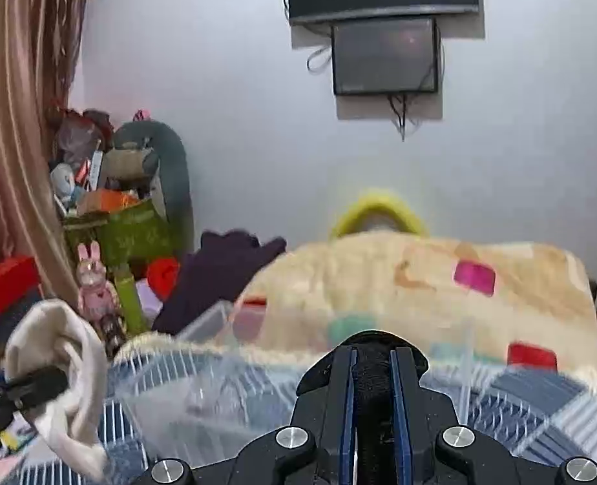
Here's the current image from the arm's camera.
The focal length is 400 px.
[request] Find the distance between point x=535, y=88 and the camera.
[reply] roughly 3.9 feet
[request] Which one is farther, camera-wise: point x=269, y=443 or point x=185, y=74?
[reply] point x=185, y=74
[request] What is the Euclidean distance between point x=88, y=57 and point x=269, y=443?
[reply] roughly 8.0 feet
